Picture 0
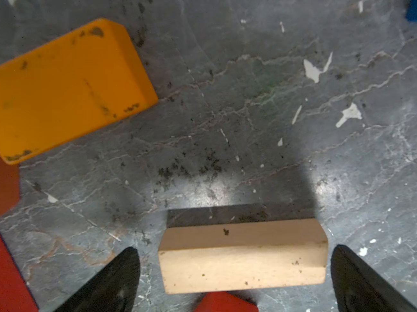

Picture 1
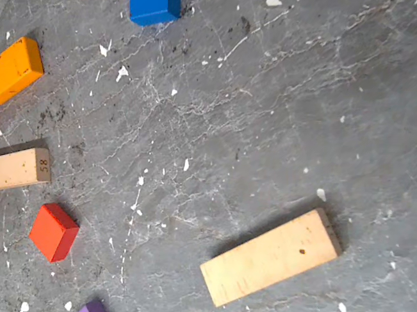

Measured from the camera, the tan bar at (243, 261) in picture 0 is 9.6 cm away.
